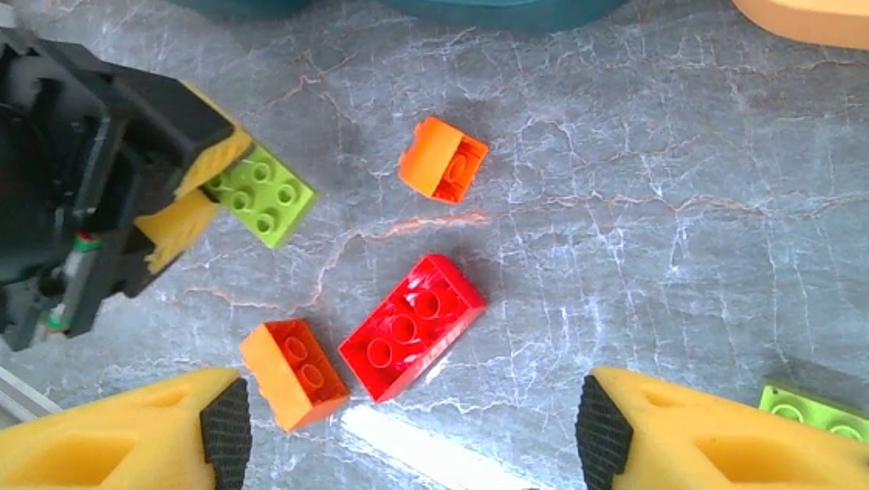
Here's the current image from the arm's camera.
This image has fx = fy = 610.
Rotate the picture 90 degrees clockwise: which edge, top or bottom, is the orange brick at (302, 388) now closer to?
top
From the camera's view, the square green brick at (818, 413) is on which side of the orange brick at (302, 388): right or left?
right
If I tell the robot to shift its gripper leftward in the camera frame, will that help it reach the square green brick at (818, 413)?
no
